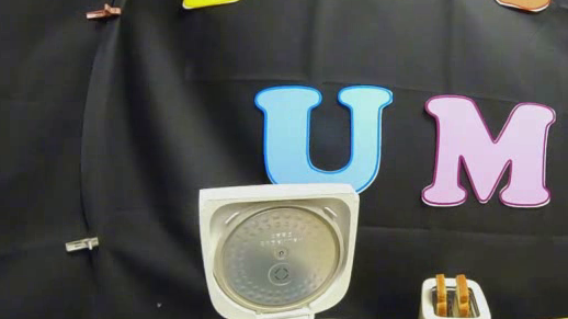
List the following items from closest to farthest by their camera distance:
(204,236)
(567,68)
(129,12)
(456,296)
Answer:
(204,236), (456,296), (567,68), (129,12)

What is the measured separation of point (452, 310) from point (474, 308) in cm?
5.0

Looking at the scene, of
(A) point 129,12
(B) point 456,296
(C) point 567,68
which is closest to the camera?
(B) point 456,296

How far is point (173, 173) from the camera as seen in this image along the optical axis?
2.938 ft

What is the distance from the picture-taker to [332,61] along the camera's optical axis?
0.827 metres

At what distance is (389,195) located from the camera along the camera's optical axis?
0.796 meters

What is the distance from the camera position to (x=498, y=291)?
0.722 m

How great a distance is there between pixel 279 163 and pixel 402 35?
0.474m

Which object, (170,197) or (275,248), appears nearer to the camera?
(275,248)

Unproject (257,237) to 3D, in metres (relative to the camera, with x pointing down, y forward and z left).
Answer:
(0.125, 0.493, 0.041)

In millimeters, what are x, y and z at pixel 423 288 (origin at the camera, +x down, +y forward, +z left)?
(296, 621, -276)

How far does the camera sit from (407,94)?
78.9cm

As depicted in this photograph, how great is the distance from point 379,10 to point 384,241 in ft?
2.187

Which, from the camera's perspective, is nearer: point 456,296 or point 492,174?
point 456,296

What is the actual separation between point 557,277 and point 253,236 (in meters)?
0.823

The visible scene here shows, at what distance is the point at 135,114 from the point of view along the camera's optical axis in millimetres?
915

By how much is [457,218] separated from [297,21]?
0.694 meters

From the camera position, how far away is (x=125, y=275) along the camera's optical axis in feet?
2.927

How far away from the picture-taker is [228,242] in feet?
1.585

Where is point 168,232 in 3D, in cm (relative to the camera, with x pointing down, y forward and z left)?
(21.3, 90.3, 32.2)

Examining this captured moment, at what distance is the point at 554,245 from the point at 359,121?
2.083ft

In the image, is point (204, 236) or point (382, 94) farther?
point (382, 94)

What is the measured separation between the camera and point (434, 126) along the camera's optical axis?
774 millimetres
